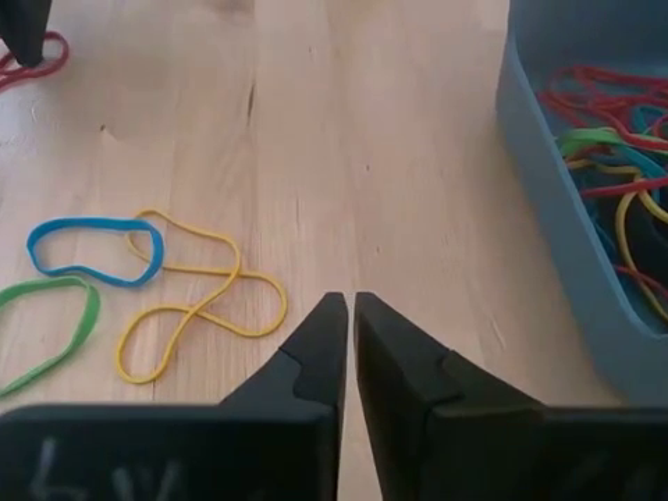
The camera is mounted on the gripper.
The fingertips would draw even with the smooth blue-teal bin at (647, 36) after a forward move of 15.8 centimeters.
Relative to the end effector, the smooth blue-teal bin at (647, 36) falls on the right.
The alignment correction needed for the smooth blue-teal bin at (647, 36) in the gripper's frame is 16.4 centimeters right and 7.8 centimeters up.
